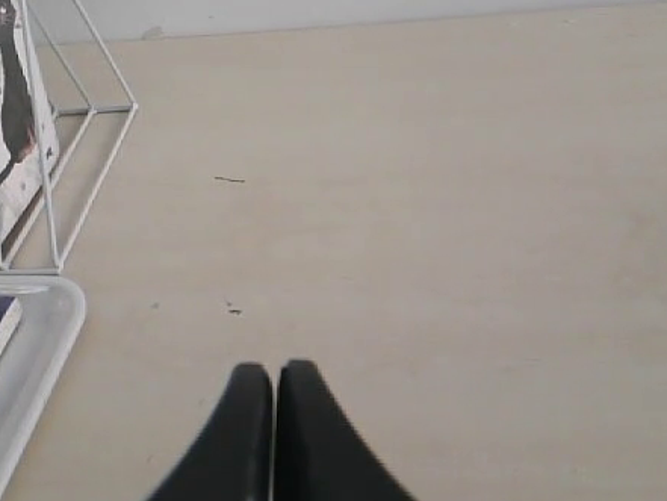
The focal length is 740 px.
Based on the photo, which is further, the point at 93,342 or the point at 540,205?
the point at 540,205

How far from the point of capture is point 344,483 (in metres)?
0.083

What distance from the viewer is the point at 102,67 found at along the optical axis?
635 mm

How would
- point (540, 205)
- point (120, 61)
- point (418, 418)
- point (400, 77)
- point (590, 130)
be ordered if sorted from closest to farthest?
point (418, 418), point (540, 205), point (590, 130), point (400, 77), point (120, 61)

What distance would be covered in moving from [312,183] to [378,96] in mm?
118

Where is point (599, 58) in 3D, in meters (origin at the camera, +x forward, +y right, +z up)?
(0.569, 0.197, 0.144)

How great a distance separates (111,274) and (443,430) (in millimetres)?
206

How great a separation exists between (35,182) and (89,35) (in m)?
0.253

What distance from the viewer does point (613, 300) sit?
375 millimetres

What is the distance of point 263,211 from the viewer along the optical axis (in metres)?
0.452

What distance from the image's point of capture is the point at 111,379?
357 mm

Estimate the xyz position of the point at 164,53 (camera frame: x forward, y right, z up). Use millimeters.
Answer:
(646, -150, 174)

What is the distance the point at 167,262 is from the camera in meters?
0.422

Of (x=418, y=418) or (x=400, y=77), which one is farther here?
(x=400, y=77)

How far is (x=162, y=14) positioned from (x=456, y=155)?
0.329 metres

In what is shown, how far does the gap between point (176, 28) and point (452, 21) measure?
24.7 cm

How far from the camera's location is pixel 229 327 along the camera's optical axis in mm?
378

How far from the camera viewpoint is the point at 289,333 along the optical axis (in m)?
0.371

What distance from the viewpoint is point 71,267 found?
42.5 cm

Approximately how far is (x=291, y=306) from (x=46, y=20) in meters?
0.444

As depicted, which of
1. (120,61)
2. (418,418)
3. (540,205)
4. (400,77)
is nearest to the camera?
(418,418)

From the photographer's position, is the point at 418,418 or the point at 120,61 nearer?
the point at 418,418

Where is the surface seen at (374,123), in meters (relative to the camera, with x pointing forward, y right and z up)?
(0.521, 0.029, 0.089)
